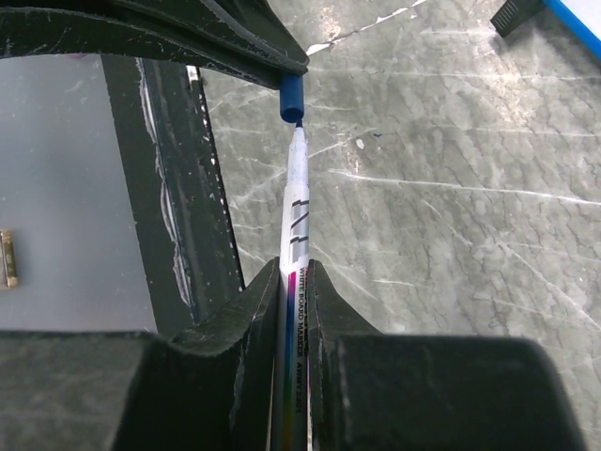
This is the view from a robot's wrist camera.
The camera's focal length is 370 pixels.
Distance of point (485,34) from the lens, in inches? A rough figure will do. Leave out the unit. 10
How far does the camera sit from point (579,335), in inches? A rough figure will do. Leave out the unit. 9
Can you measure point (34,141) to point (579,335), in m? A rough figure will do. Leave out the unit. 0.59
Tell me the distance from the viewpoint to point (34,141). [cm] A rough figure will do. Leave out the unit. 46
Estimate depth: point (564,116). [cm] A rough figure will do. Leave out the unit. 23
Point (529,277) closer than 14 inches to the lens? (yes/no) yes
